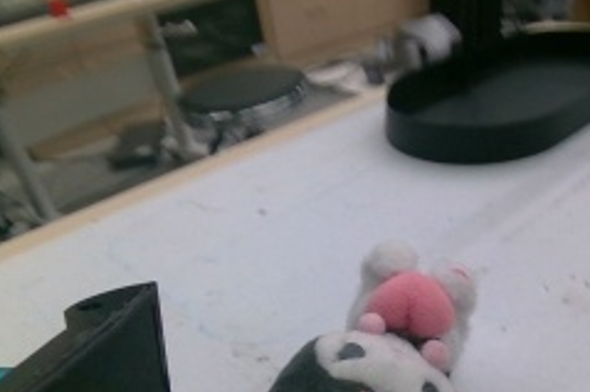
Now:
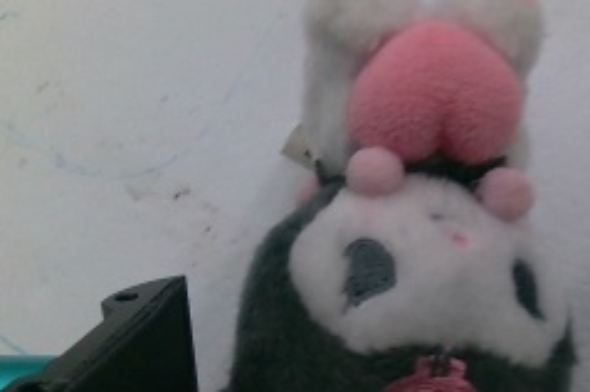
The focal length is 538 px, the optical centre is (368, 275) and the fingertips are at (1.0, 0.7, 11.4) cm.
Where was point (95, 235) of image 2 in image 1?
[200, 367]
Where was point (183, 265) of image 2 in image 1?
out of view
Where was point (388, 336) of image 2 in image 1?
[349, 374]
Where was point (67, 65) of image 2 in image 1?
[230, 287]
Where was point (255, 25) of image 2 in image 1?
[341, 292]
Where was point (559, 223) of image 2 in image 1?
out of view
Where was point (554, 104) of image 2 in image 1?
[500, 363]
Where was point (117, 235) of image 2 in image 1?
[213, 370]
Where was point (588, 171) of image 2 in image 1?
out of view
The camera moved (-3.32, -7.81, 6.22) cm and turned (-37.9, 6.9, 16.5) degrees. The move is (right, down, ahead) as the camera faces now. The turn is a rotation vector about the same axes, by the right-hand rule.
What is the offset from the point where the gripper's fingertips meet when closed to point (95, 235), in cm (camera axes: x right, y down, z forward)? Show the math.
In image 1: (200, 367)
Lens distortion: small
With the camera's turn undone = (200, 367) rotated by (37.9, -6.9, -16.5) degrees = (88, 53)
Disparity in y = 53 − 235 = -182 px
Pixels from centre = 53 − 275 = -222 px
Depth = (focal length × move down − pixels from centre × move ahead) / disparity = (538 × (-7.81) − (-222) × 6.22) / (-182) = (-4201.78 − (-1380.84)) / (-182) = -2820.94 / (-182) = 15.5 cm
Right of the camera = (x − centre x) × depth / focal length = (95 − 368) × 15.5 / 538 = -7.9 cm
Down from the camera = (y − centre y) × depth / focal length = (235 − 275) × 15.5 / 538 = -1.2 cm
From the fingertips = (right, down, depth) − fingertips = (-7.9, -1.2, 15.5) − (1.0, 0.7, 11.4) = (-8.9, -1.9, 4.1) cm
Between the fingers? no
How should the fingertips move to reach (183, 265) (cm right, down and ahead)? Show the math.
In image 1: out of view, so can't triangulate
Depth ≈ 15.0 cm
Right of the camera = (x − centre x) × depth / focal length = (183 − 368) × 15.0 / 538 = -5.2 cm
Down from the camera = (y − centre y) × depth / focal length = (265 − 275) × 15.0 / 538 = -0.3 cm
From the fingertips = (right, down, depth) − fingertips = (-5.2, -0.3, 15.0) − (1.0, 0.7, 11.4) = (-6.2, -1.0, 3.6) cm
Between the fingers? no
